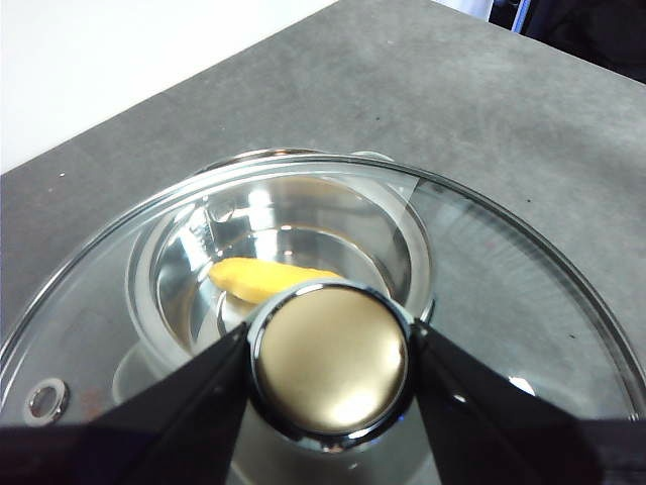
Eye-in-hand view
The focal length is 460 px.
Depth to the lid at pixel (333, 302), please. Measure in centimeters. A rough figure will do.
About 12 centimeters.
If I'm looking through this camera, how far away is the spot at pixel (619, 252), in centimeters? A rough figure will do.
Close to 54 centimeters.
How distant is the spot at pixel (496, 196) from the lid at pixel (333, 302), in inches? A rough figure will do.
I get 20 inches.
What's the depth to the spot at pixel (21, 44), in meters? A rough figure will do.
The spot at pixel (21, 44) sits about 0.54 meters away.
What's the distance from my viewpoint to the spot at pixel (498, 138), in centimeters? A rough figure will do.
That's 66 centimeters.
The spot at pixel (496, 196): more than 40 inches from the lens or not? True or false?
False
